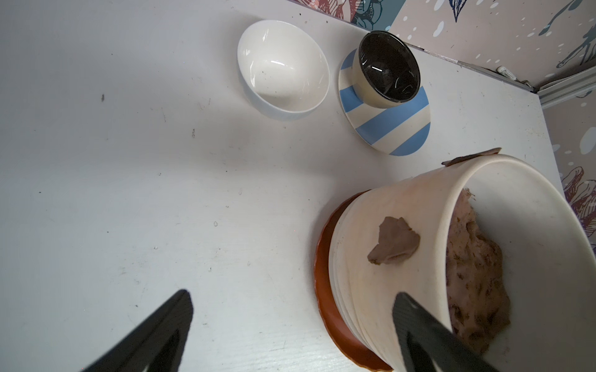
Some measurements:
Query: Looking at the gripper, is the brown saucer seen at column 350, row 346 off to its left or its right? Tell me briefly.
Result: Right, that's it.
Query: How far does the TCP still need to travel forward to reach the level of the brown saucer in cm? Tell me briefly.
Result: 8.5 centimetres along the approach axis.
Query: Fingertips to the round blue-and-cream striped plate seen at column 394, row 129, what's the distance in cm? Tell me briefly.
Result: 35.9 centimetres, roughly.
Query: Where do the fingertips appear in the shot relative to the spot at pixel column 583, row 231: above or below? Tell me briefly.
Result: In the shot, the fingertips are below the spot at pixel column 583, row 231.
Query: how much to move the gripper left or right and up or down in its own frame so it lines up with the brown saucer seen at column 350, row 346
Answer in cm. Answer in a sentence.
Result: The gripper should go 7.1 centimetres to the right and 20.5 centimetres down.
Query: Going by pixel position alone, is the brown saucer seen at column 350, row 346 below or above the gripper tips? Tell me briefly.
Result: In the picture, the brown saucer seen at column 350, row 346 is below the gripper tips.
